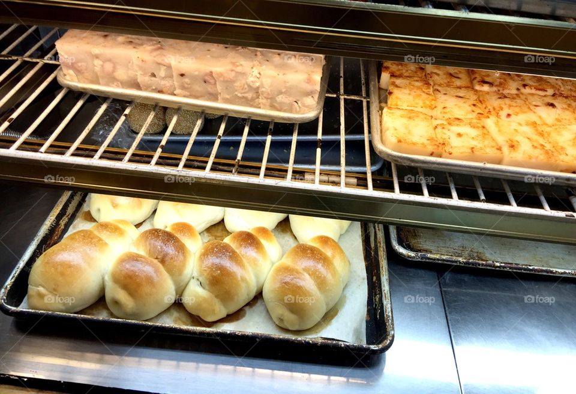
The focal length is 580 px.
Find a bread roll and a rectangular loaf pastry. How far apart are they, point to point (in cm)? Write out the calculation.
Bread roll: at (78, 267), depth ≈ 62.7 cm
Rectangular loaf pastry: at (194, 69), depth ≈ 61.5 cm
Gap across the image ≈ 24.7 cm
Depth gap = 62.7 − 61.5 = 1.2 cm
Total distance = √(gap across the image² + depth gap²) = √(24.7² + 1.2²) = 24.7 cm
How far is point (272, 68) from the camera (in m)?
0.611
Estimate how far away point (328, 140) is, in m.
0.684
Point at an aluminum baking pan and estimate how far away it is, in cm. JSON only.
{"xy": [203, 104], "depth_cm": 62.8}
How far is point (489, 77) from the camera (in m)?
0.678
